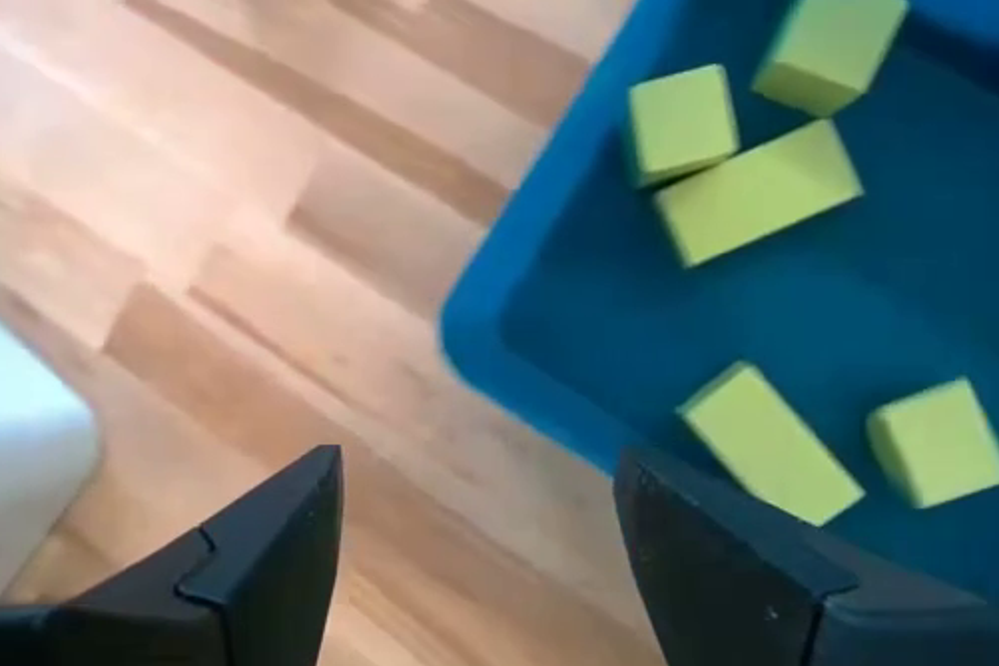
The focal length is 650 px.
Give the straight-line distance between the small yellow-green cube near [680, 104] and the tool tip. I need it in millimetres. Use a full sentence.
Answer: Measured at the fingertips, my distance to the small yellow-green cube near [680, 104] is 160 mm.
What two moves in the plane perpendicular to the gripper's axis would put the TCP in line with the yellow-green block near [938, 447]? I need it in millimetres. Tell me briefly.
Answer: Move the gripper 165 mm right and 49 mm down.
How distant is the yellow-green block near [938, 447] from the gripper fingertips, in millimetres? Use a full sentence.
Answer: The gap between the jaw tips and the yellow-green block near [938, 447] is about 198 mm.
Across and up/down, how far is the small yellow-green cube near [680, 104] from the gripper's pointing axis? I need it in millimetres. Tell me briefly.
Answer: Shift 73 mm right and 60 mm up.
